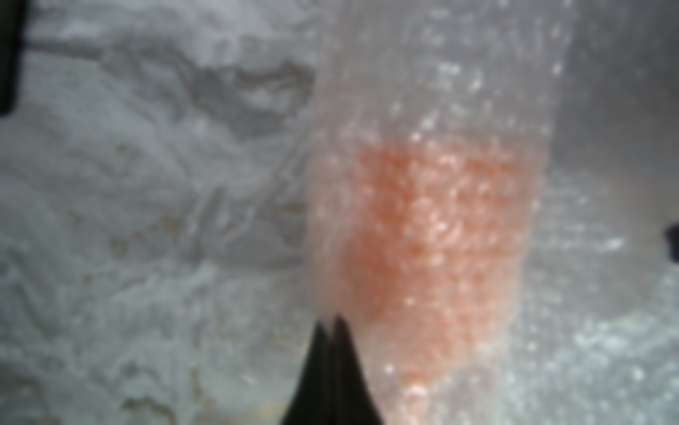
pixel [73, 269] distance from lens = 0.187 m
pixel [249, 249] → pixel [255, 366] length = 0.080 m
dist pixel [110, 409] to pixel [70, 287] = 0.092 m
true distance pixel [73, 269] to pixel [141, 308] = 0.063 m
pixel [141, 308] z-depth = 0.183 m
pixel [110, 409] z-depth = 0.178 m
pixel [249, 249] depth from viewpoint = 0.184 m
